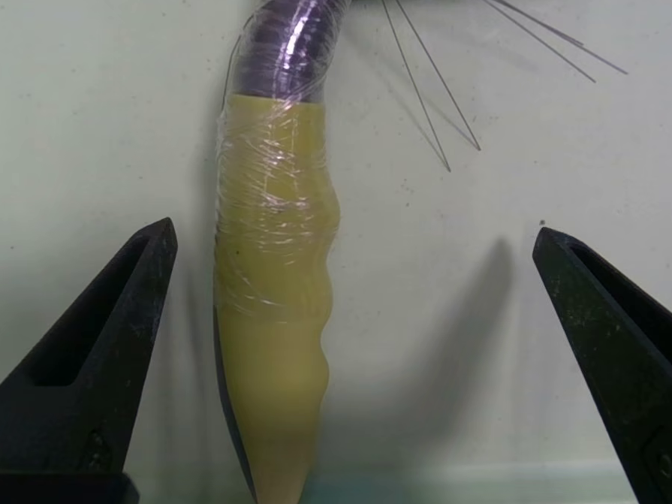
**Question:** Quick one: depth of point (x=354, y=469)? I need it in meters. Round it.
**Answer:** 0.16 meters

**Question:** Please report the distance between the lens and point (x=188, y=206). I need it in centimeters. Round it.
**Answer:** 13 centimeters

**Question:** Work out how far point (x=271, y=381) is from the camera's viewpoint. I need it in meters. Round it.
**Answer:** 0.11 meters

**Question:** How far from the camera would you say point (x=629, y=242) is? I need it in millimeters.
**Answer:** 142 millimeters

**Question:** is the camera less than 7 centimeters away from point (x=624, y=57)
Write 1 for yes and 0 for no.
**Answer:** 0

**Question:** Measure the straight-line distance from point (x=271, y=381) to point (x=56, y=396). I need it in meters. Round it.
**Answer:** 0.05 meters

